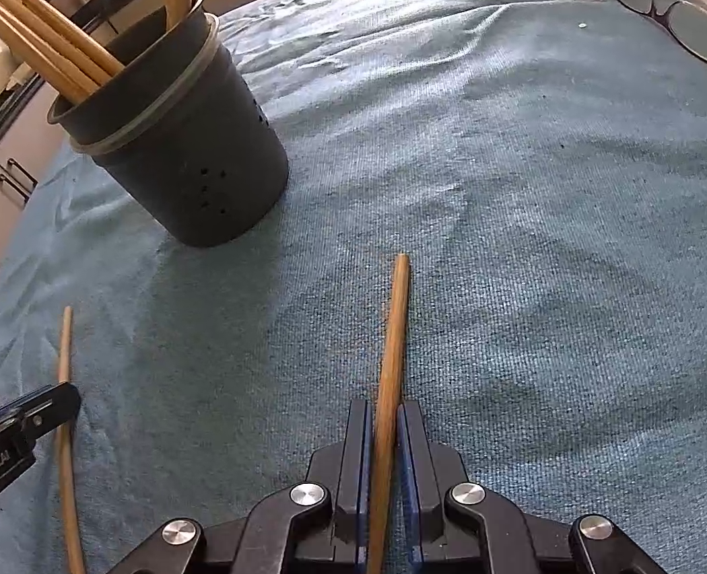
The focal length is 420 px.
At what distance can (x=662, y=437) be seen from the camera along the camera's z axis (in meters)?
0.093

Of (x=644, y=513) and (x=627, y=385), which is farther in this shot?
(x=627, y=385)

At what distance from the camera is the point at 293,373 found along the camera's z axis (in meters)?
0.148

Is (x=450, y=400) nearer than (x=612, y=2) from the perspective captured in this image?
Yes

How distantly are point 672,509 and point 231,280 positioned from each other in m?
0.191

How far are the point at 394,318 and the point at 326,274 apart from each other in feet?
0.125

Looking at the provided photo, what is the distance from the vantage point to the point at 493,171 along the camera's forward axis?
0.162 meters

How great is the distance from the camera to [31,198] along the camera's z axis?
364 millimetres

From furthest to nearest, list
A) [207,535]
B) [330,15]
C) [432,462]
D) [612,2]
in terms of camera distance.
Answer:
[330,15] → [612,2] → [432,462] → [207,535]

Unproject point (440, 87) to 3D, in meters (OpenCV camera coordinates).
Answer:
(0.045, -0.108, 0.201)

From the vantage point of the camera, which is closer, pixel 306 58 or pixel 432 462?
pixel 432 462

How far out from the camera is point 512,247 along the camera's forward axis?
0.468 feet

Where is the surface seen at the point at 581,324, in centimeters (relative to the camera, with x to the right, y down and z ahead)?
(7.4, 1.2, 12.0)

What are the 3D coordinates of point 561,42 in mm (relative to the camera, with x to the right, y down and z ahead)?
(122, -150, 194)

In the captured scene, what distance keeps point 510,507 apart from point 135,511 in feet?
0.503

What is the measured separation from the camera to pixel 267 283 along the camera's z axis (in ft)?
0.567

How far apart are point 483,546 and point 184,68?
166mm

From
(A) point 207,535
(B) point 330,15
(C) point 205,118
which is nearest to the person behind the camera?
(A) point 207,535

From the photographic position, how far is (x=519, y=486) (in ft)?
0.340

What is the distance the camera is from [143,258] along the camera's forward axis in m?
0.215

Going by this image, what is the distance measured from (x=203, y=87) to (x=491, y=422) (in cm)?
15.6

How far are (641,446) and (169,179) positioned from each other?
19.6 centimetres

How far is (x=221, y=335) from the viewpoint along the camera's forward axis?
16.8cm
